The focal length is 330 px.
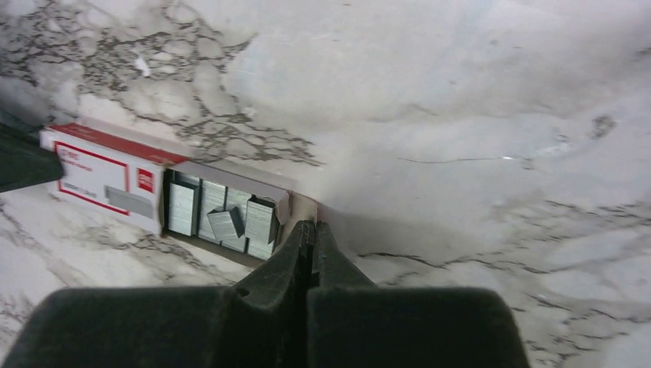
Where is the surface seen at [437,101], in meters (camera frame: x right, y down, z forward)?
(0.041, -0.032, 0.124)

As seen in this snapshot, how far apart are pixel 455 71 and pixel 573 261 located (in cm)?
8.8

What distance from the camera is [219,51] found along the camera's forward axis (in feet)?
0.455

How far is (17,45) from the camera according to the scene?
0.163m

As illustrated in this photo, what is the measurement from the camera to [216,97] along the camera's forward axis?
0.146 meters

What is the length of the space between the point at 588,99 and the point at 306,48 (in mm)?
101

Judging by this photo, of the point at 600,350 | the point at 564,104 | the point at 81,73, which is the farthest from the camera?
the point at 81,73

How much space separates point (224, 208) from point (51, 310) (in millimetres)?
120

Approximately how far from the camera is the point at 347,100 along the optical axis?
0.434 ft

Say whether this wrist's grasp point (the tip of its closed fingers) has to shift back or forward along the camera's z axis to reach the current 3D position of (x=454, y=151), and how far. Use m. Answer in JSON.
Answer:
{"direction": "back", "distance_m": 0.021}

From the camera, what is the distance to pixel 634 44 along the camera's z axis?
10.5cm

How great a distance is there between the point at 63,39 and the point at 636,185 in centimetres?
24.7

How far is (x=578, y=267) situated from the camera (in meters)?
0.131

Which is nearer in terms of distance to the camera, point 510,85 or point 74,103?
point 510,85

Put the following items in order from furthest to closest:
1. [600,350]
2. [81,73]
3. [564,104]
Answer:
[81,73] → [600,350] → [564,104]

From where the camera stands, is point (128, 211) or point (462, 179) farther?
point (128, 211)

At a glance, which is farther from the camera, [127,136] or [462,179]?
[127,136]

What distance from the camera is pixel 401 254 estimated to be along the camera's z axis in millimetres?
147

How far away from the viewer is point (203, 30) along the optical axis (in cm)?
13.8

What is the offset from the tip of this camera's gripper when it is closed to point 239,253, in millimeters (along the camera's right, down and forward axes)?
(-37, 13, 10)

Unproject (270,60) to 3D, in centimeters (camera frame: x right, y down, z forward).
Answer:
(-2.3, -5.1, 13.5)

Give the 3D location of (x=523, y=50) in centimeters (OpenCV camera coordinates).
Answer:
(6.7, -4.6, 11.2)

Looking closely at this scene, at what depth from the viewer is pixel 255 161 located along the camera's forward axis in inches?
5.94

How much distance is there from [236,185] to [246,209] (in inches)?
0.45

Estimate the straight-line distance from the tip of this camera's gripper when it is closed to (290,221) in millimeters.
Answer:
13

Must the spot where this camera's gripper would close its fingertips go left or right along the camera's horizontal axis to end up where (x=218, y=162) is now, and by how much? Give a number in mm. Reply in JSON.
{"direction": "left", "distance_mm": 46}

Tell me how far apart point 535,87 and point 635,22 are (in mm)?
31
